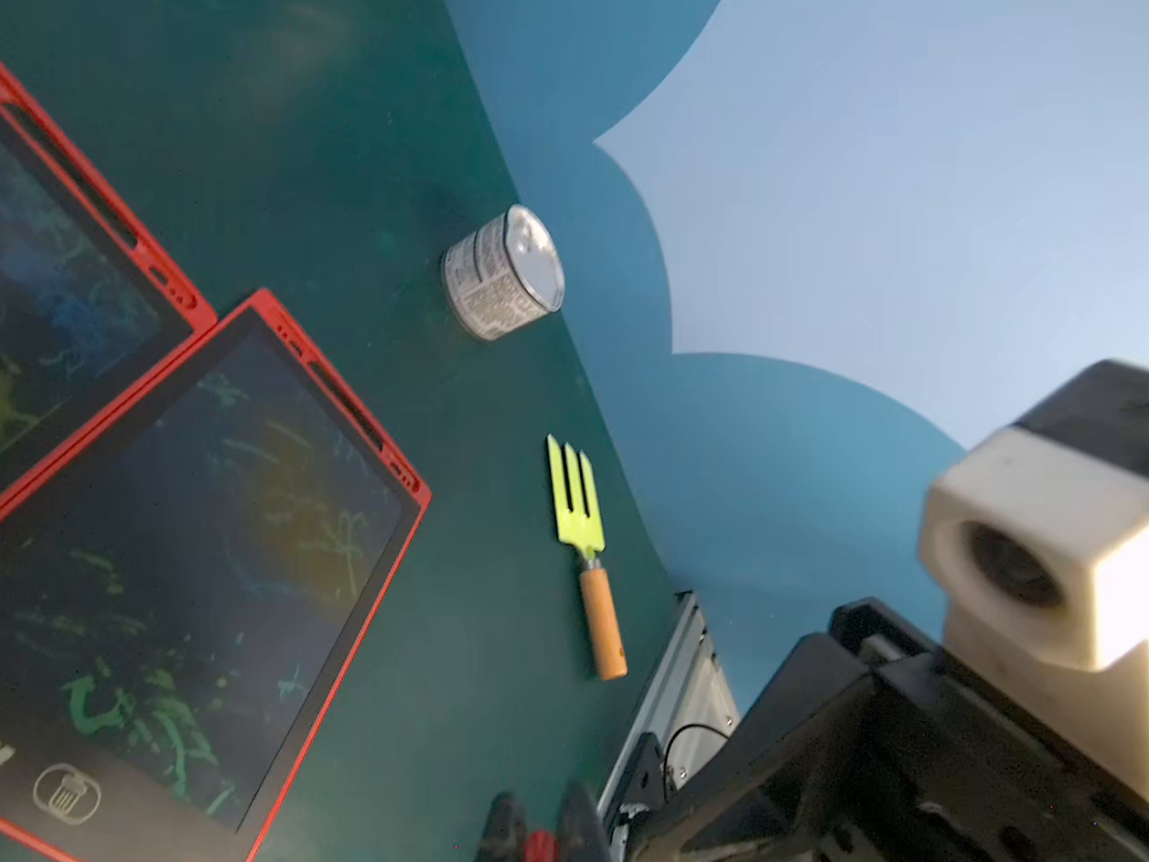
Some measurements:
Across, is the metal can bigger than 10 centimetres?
no
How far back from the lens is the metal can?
Depth: 41.5 centimetres.
